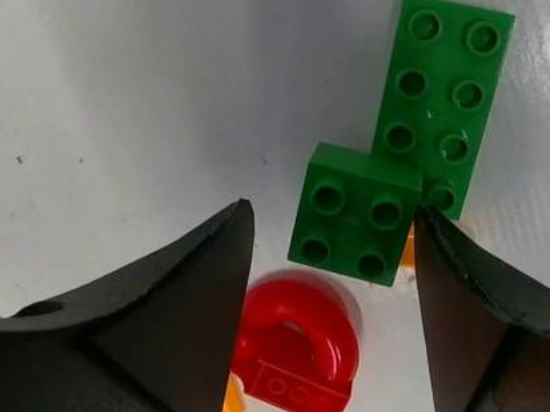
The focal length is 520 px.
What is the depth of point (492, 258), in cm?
10.3
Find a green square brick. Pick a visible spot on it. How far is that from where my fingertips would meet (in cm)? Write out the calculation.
Where the fingertips would meet: pixel (331, 216), depth ≈ 14.9 cm
Green square brick: pixel (357, 211), depth ≈ 14.8 cm
Ahead = object depth - fingertip depth = 14.8 - 14.9 = -0.1 cm
Right of the fingertips ≈ 0.7 cm
Down from the fingertips ≈ -0.1 cm
Total distance = √(ahead² + right² + down²) = √((-0.1)² + 0.7² + (-0.1)²) = 0.7 cm
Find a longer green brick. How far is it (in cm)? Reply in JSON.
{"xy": [445, 104], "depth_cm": 15.3}
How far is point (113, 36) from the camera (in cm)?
16.3
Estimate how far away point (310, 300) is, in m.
0.18
